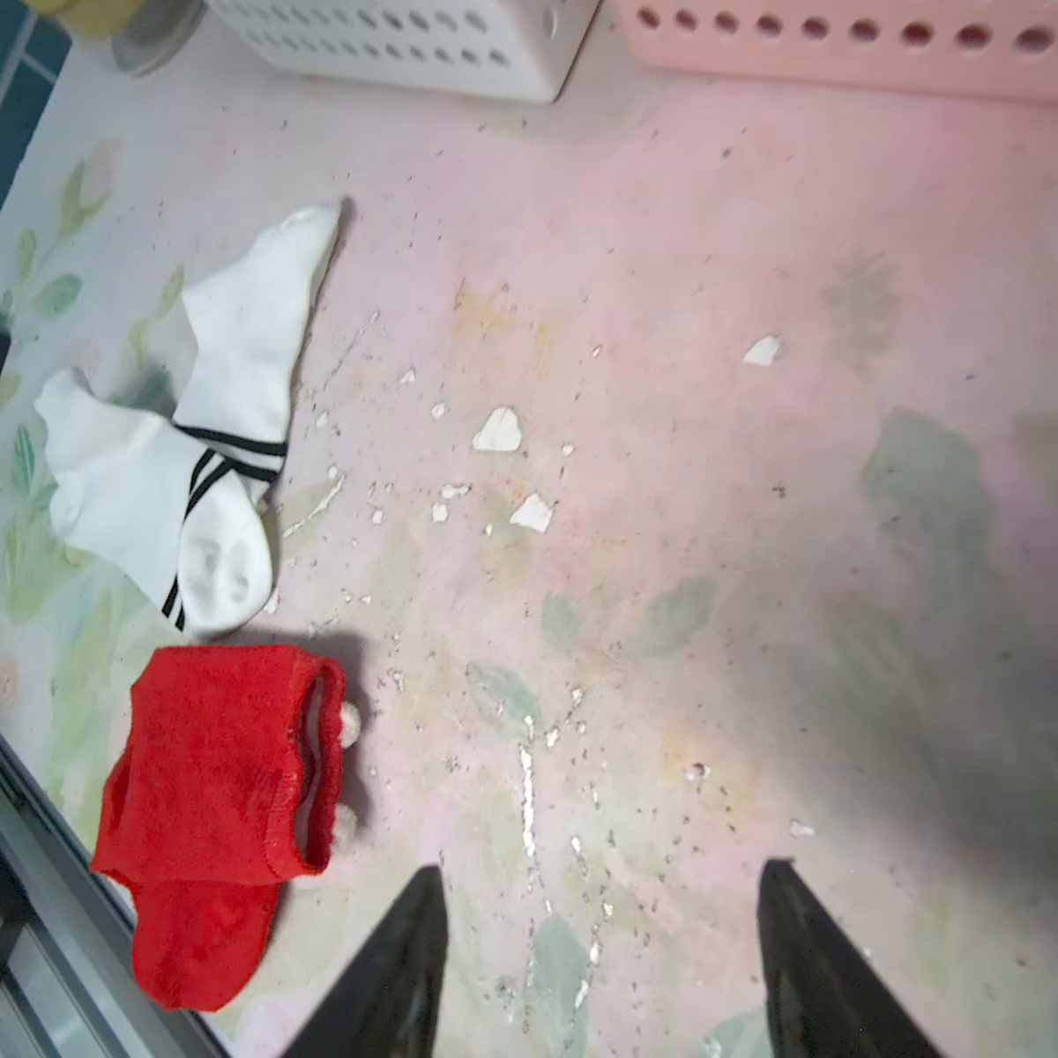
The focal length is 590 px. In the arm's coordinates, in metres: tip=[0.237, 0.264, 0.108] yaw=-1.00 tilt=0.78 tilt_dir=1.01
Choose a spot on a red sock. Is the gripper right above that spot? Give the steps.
Red sock: at (218, 761)
Spot straight below the gripper: (712, 796)
Error right in the picture: about -0.192 m
Error up in the picture: about 0.003 m
Picture right, in the arm's axes = (cos(yaw), sin(yaw)) = (cos(-1.00), sin(-1.00)) = (0.540, -0.841)
Picture up, in the arm's axes = (-sin(yaw), cos(yaw)) = (0.841, 0.540)
Move = error right * picture right + error up * picture up = -0.192 * (0.540, -0.841) + 0.003 * (0.841, 0.540) = (-0.101, 0.163) m
New position = tip + move = (0.237, 0.264) + (-0.101, 0.163) = (0.136, 0.427) m
Length of the move = sqrt((-0.101)^2 + 0.163^2) = 0.192 m
Lined up (within 0.02 m)? 0.192 >= 0.02, so no
